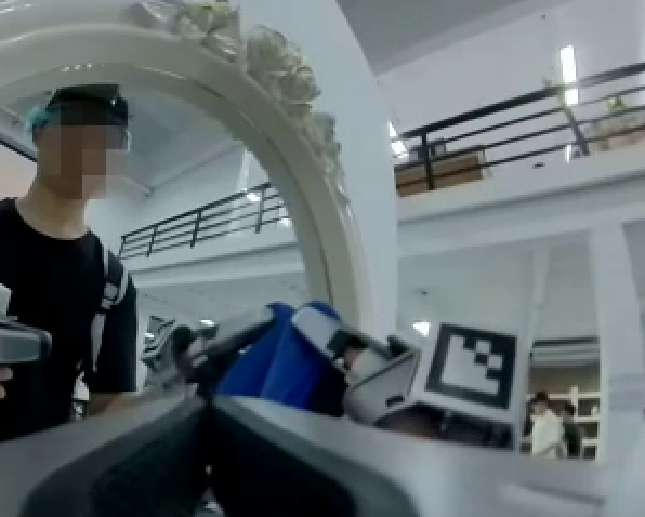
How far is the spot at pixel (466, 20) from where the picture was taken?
roughly 3.304 m
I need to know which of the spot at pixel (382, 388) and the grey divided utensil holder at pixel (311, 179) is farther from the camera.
no grey divided utensil holder visible
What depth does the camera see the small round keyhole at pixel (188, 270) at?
can't see any small round keyhole
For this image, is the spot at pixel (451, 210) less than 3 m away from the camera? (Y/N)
Y
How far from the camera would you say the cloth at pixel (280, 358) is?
roughly 0.287 m
